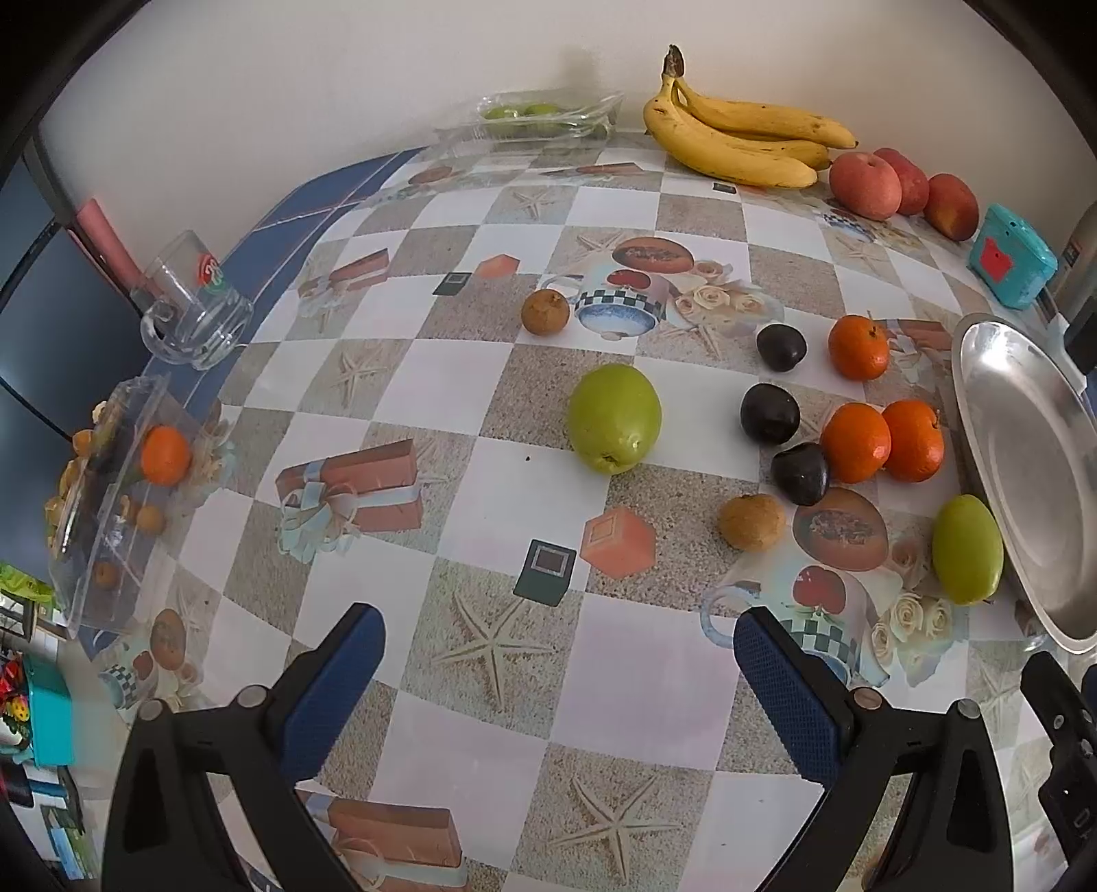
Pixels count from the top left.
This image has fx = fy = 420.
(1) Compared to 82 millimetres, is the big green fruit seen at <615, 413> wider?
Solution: No
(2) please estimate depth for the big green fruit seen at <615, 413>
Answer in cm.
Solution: 15.7
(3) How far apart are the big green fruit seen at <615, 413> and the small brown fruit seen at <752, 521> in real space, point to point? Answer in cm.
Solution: 6.7
